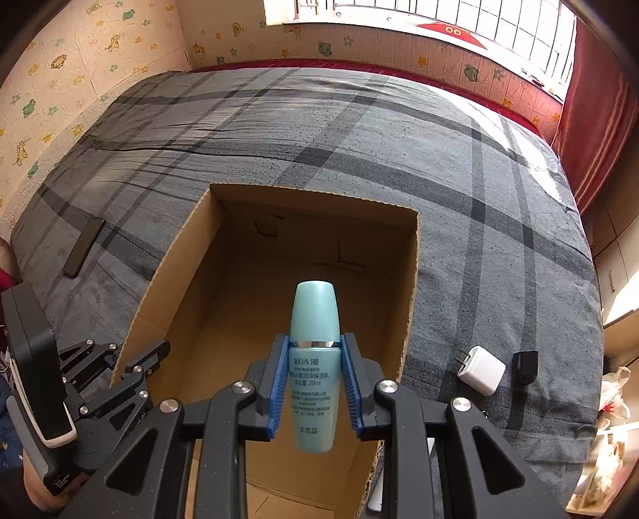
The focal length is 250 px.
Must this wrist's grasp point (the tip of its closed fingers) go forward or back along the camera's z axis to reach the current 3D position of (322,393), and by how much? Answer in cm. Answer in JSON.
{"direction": "back", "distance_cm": 2.5}

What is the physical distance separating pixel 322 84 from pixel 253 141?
13.23 inches

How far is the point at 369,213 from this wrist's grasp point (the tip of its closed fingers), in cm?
13.5

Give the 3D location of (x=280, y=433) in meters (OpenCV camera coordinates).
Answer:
(-0.036, 0.162, 0.217)

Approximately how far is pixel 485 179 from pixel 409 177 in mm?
179

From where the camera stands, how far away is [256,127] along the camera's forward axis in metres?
0.487

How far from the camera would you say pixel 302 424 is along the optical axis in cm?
10.1

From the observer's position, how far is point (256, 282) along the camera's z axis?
29.9cm

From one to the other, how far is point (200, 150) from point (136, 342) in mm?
470

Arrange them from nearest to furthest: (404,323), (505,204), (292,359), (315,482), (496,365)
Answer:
(292,359) < (404,323) < (315,482) < (496,365) < (505,204)

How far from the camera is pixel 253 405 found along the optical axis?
75 mm

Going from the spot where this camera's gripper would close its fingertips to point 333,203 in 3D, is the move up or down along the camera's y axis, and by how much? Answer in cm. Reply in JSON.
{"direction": "up", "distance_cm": 10.3}

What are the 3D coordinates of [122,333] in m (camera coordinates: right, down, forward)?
(-0.278, 0.082, 0.268)

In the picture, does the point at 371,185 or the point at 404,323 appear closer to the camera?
the point at 404,323

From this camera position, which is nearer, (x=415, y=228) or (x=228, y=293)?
(x=415, y=228)

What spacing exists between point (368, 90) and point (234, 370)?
0.729 metres

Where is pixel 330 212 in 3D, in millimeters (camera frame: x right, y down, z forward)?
(14, -61, 227)

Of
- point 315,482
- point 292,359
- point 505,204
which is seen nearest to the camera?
point 292,359

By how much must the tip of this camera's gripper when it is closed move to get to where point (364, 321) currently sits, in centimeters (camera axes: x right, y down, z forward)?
(5.4, 1.3, 14.0)

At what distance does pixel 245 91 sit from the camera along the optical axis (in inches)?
23.37

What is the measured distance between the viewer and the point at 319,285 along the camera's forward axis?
0.123 m

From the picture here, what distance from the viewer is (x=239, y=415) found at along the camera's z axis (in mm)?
70

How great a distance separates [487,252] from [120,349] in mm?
465

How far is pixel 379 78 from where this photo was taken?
0.569 meters

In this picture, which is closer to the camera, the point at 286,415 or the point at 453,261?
the point at 286,415

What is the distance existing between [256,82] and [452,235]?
772mm

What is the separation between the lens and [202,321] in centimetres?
27.4
